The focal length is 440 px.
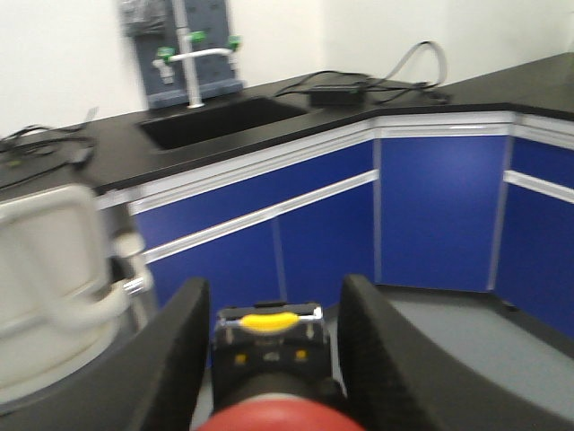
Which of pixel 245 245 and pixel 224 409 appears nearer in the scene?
pixel 224 409

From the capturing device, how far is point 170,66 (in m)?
1.73

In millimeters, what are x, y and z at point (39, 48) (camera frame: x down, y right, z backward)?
(-514, -828, -1556)

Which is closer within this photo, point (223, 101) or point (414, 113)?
point (414, 113)

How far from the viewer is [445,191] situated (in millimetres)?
1486

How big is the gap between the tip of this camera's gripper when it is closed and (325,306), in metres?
1.55

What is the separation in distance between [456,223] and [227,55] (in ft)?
3.59

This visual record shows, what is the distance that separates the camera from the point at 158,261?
121.8cm

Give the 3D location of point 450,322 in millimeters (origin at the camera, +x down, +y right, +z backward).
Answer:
(459, 625, -1611)

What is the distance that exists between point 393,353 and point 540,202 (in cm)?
146.6

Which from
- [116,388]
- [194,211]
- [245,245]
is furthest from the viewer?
[245,245]

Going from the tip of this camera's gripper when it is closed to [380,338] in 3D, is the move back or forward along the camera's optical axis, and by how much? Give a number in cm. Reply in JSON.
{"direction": "back", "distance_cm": 3.5}

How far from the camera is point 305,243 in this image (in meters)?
1.47

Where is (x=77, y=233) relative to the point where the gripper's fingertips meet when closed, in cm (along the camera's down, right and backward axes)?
(4.5, -39.1, -75.1)

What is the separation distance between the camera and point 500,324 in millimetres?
1562

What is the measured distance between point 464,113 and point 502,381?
2.709 ft

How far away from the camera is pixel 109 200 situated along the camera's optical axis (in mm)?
1092

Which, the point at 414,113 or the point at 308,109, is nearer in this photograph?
the point at 414,113

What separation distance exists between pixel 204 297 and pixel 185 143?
158.9cm

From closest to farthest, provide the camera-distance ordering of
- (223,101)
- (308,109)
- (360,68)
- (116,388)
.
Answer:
(116,388), (308,109), (223,101), (360,68)

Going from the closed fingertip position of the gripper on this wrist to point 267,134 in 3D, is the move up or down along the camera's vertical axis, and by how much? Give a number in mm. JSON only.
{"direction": "up", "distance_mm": 210}

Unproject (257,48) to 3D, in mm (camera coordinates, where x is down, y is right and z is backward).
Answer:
(-649, -86, -1954)

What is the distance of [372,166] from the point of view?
151.2 centimetres

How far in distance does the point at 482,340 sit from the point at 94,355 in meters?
1.23

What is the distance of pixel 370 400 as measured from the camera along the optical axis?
0.09 m

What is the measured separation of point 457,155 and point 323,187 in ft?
1.43

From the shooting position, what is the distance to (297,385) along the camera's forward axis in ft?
0.32
